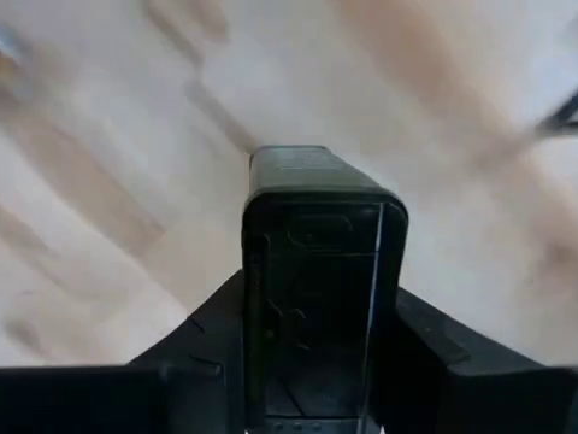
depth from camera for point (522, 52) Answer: 22.0 cm.
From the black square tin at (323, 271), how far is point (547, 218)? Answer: 22.6 cm.
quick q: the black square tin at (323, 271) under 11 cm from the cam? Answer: Yes.
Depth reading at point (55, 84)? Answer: 19.6 cm.
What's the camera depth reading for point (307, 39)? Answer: 20.6 cm.
